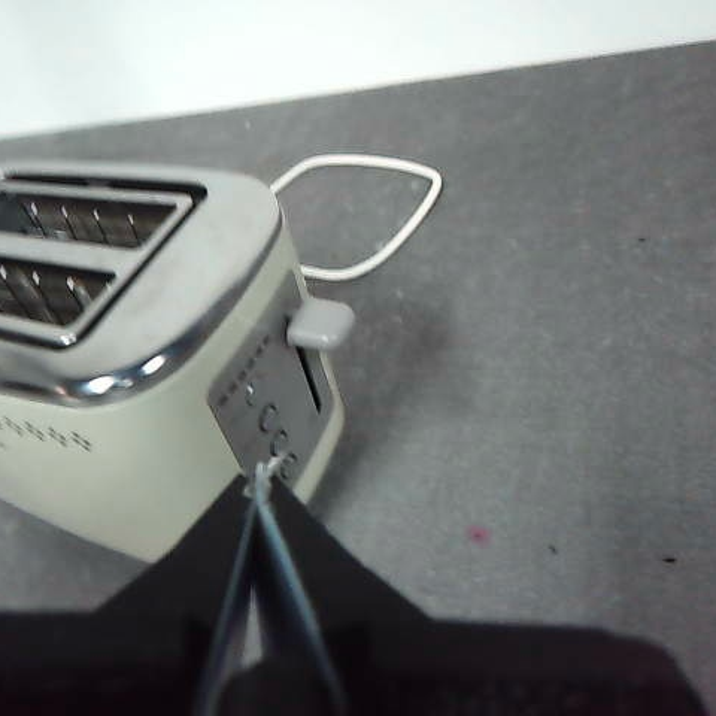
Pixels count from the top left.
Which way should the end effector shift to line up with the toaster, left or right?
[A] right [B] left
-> B
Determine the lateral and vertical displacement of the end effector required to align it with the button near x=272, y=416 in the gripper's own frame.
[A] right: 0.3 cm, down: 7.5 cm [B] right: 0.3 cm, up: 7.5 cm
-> A
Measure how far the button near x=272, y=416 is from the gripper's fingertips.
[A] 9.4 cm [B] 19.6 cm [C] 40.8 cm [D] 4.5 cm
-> B
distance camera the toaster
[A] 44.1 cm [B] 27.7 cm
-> B
